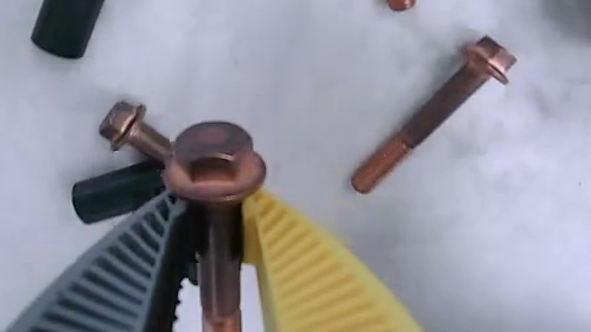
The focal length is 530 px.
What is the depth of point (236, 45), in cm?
19.4
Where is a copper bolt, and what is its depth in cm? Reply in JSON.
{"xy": [487, 60], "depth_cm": 18.7}
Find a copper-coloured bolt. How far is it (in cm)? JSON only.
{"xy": [123, 125], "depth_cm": 19.3}
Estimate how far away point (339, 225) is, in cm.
22.2
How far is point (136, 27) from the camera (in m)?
0.19
